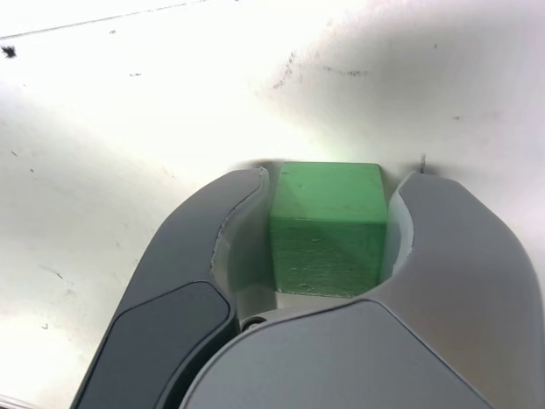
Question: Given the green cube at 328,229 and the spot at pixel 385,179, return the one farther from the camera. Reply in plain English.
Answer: The spot at pixel 385,179 is farther.

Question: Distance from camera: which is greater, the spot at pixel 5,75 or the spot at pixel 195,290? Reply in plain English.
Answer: The spot at pixel 5,75 is further.

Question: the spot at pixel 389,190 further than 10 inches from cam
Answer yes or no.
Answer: no

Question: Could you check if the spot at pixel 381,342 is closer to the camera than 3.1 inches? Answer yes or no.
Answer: yes

